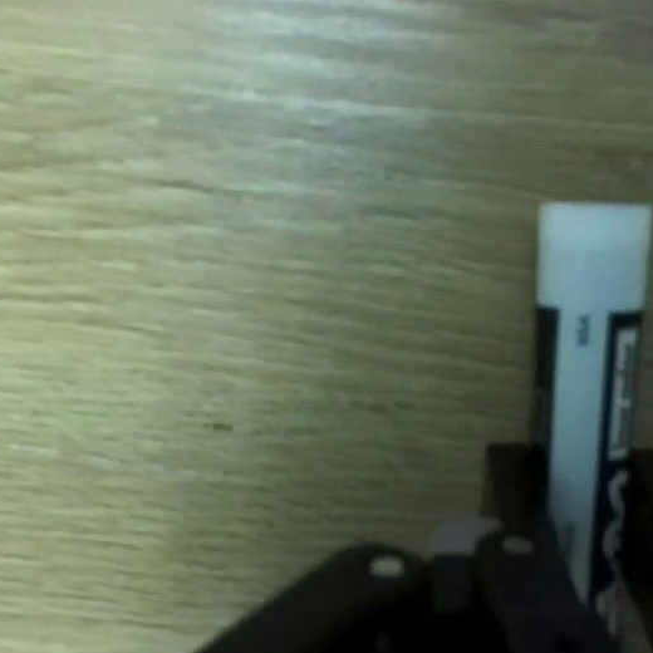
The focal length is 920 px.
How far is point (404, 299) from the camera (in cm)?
16.4
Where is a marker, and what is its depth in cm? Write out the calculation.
Pixel: (593, 240)
Opposite edges: (534, 413), (633, 419)
Apparent span = √((633 − 534)² + (419 − 413)²) = 99 px
True span ≈ 1.6 cm
Distance = focal length × true span ÷ apparent span = 920 × 1.6 ÷ 99 = 14.9 cm
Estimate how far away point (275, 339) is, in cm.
16.7
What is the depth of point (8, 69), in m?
0.16
